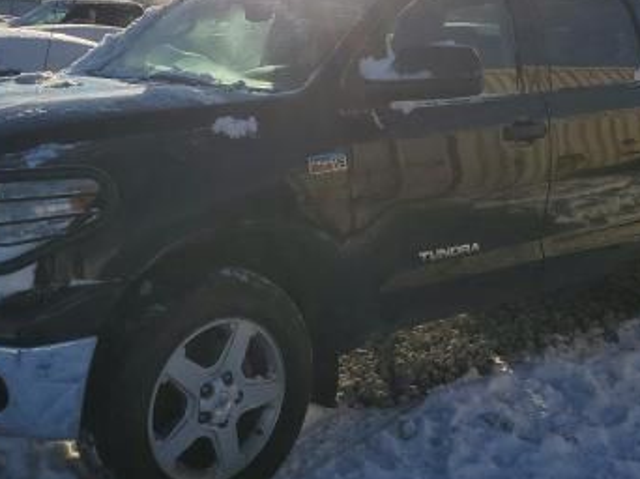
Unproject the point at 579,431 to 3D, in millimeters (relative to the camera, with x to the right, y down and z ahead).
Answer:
(1037, 766, 3768)

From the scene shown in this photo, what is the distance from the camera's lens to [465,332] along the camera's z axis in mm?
4919

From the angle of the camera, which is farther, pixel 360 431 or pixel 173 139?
pixel 360 431

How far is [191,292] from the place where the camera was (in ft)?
9.59

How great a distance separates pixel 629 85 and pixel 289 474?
2554 mm

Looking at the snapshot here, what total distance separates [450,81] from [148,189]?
1.24 meters

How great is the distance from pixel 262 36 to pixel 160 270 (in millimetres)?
1263

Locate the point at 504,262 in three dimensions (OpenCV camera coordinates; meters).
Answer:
(0.79, 0.10, 3.98)

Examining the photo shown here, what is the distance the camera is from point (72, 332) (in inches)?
107

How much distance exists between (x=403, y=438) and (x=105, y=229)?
1.58 m

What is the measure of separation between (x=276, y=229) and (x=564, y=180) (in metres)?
1.60

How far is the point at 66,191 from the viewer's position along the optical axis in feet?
8.84

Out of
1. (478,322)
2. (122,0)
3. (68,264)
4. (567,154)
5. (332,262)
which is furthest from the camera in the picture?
(122,0)

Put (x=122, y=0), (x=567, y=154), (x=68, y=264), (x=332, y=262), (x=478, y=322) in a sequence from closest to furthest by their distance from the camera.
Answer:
(x=68, y=264) → (x=332, y=262) → (x=567, y=154) → (x=478, y=322) → (x=122, y=0)

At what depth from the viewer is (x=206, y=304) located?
9.68ft

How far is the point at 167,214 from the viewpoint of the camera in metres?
2.85

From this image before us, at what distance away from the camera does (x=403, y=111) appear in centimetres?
350

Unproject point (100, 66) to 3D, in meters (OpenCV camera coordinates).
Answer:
(-0.99, -0.78, 4.11)

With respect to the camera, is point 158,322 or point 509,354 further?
point 509,354

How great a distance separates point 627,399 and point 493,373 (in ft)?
1.99

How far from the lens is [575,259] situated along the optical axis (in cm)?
433

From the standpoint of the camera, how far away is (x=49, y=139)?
2773 mm

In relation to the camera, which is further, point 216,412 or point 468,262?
point 468,262
